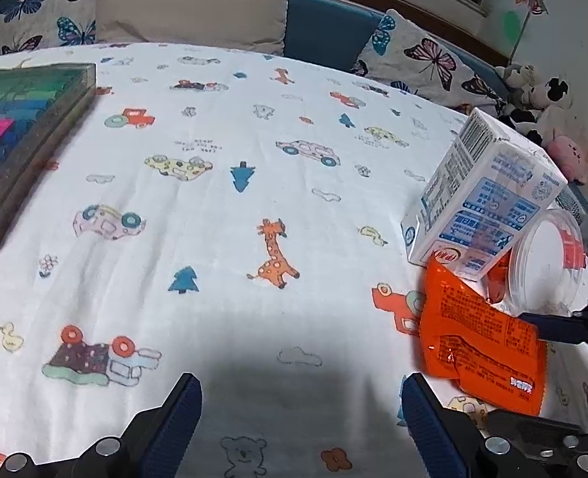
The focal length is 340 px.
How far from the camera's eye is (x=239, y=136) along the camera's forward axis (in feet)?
0.90

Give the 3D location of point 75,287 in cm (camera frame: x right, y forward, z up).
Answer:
(-11.4, 15.2, -2.1)

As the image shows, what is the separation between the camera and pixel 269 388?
0.14 metres

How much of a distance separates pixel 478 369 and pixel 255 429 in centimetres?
12.5

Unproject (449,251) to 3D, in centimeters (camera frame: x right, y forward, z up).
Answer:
(10.1, 20.9, -0.6)

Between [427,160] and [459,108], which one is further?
[459,108]

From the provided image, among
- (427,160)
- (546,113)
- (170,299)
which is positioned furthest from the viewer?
(546,113)

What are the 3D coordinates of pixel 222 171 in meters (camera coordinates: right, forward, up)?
(-0.051, 0.240, 0.049)

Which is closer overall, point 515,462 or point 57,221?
point 515,462

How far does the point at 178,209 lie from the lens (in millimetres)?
206

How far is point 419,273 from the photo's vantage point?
0.22 m

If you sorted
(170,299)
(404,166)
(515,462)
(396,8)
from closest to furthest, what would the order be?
(515,462)
(170,299)
(404,166)
(396,8)

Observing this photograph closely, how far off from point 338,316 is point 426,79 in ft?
3.66

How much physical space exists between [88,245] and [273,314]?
11.3 centimetres

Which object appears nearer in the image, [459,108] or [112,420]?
[112,420]

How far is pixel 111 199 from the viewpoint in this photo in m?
0.20

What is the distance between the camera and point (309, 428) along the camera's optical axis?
13.6cm

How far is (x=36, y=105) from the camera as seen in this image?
0.19 metres

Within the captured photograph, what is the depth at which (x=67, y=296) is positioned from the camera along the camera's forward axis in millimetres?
147

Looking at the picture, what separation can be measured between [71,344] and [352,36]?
1.20 meters

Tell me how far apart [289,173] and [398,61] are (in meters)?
0.99

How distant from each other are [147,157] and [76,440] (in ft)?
0.64

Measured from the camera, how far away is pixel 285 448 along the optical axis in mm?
127
